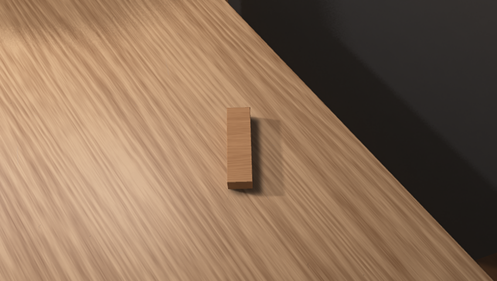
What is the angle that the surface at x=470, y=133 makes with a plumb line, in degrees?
0
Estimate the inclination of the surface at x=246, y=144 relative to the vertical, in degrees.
90
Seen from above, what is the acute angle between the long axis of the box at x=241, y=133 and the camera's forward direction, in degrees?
1
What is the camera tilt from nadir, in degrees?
25
